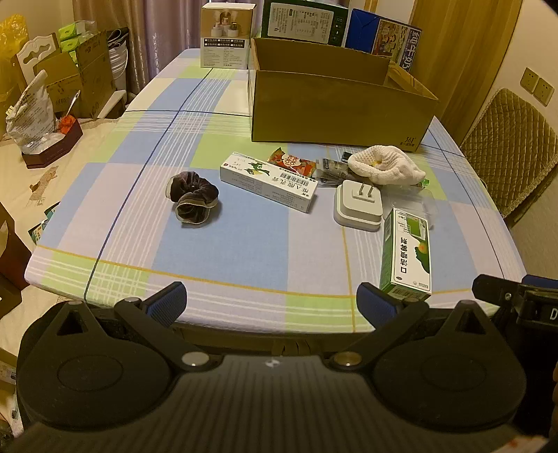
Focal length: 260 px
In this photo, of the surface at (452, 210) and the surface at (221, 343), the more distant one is the surface at (452, 210).
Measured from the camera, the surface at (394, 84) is 20 inches away.
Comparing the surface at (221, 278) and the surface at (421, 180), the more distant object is the surface at (421, 180).
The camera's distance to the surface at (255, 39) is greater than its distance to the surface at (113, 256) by 7 inches.
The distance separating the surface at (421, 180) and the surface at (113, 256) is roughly 17 inches.
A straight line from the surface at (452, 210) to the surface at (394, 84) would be 13 inches long.
